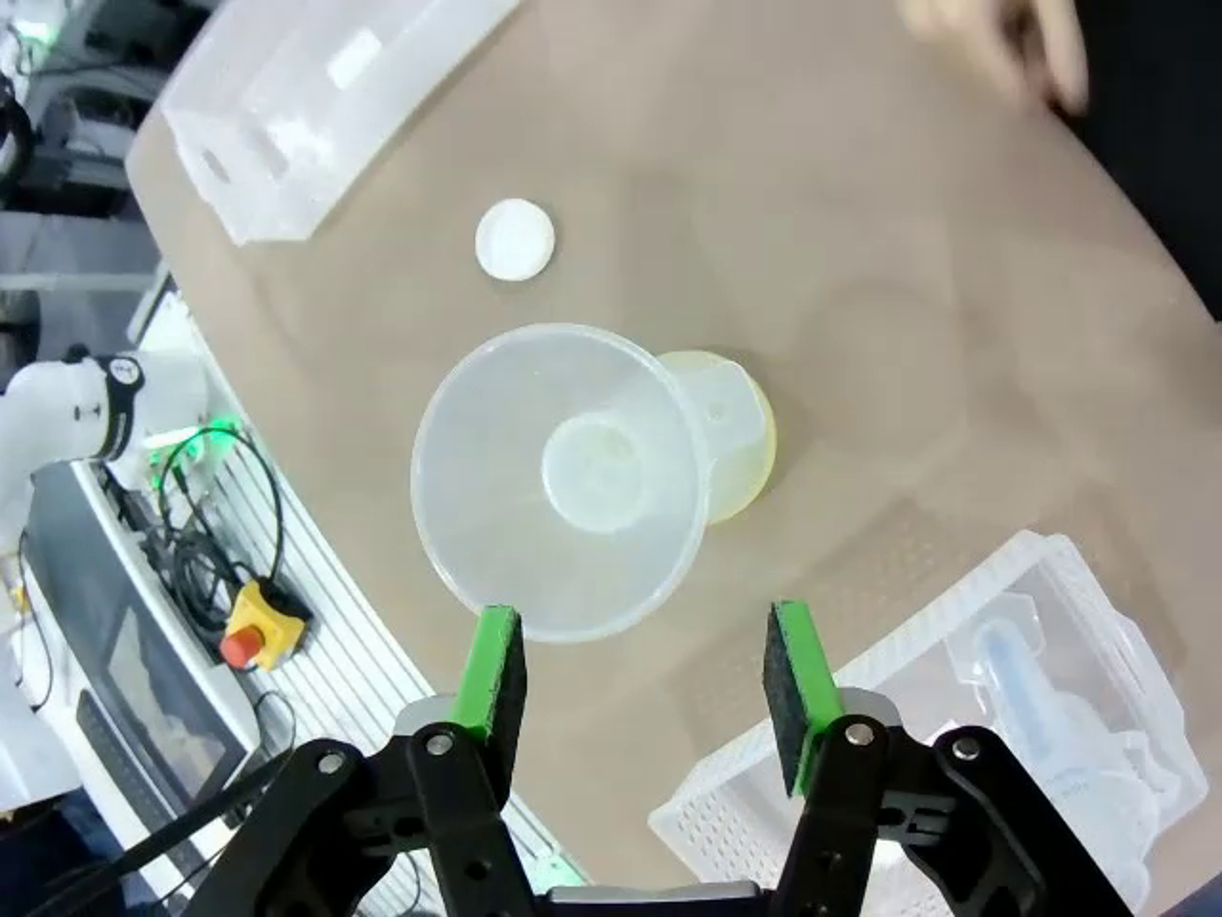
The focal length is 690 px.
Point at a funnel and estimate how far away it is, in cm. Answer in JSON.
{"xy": [579, 457], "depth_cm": 26.5}
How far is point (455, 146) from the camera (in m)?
0.447
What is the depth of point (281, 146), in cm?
51.1
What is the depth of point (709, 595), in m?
0.430
